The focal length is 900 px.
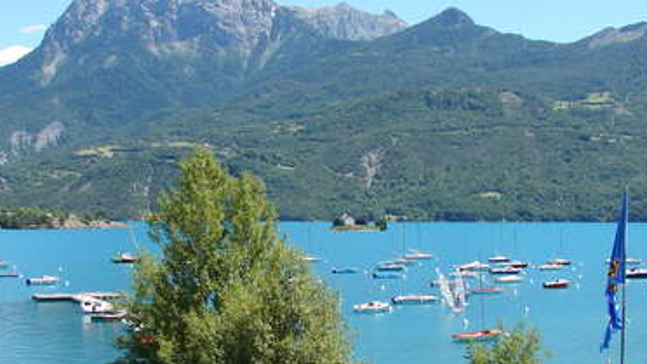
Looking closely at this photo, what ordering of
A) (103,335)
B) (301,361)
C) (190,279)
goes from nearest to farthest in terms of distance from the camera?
(301,361) < (190,279) < (103,335)

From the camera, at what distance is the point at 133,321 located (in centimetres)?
2734

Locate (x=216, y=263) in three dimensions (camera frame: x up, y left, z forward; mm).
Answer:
(-2483, 3248, 27216)

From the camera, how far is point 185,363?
81.9 ft

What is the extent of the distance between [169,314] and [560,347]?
146 ft

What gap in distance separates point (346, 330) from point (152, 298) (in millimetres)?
6136

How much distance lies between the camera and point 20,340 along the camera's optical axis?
68063mm

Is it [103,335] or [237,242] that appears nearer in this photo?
[237,242]

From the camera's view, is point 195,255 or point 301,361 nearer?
point 301,361

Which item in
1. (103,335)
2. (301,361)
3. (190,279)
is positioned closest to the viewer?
(301,361)

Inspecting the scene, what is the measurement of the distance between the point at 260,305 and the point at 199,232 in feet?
16.1

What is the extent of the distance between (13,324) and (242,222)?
56.1m

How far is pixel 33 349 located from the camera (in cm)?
6376

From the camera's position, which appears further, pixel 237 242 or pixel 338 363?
pixel 237 242

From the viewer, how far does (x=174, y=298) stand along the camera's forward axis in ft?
87.5

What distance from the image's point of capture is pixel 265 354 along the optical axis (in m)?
23.0

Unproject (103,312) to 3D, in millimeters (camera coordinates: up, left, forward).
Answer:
(-11546, 19475, 79172)

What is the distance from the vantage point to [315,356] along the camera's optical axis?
905 inches

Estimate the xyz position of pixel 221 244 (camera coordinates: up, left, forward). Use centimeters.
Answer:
(-194, 315, 2776)

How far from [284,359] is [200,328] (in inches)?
103

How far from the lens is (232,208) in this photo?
92.6 feet

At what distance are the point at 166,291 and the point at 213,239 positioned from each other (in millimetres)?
2148

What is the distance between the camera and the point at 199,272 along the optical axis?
1068 inches
